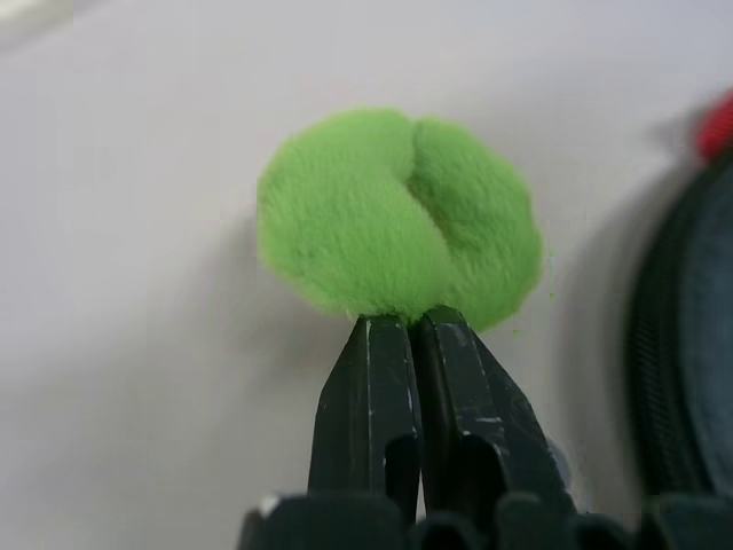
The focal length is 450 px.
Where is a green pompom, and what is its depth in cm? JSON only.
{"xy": [391, 214], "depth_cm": 9.1}
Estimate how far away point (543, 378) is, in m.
0.122
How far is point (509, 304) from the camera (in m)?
0.106
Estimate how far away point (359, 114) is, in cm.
10.8
